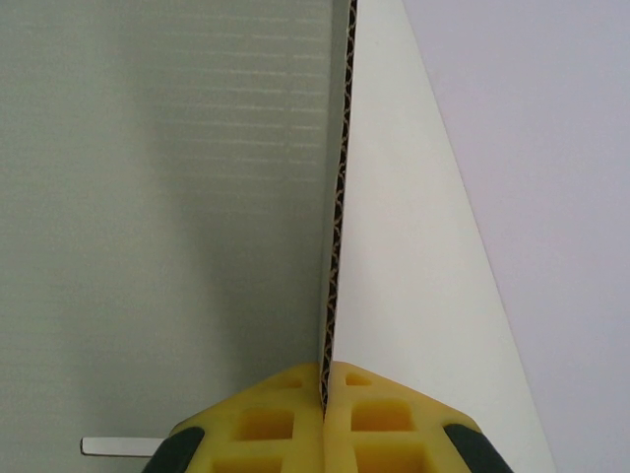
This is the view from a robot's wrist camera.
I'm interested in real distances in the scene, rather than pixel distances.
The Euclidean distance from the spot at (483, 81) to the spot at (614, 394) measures 15.3 inches.
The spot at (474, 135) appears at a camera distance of 18.8 inches.
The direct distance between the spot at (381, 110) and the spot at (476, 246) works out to 8.6 inches.
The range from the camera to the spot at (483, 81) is 18.0 inches.
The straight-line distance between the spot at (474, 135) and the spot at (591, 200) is 5.8 inches.
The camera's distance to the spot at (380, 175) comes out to 16.1 inches.
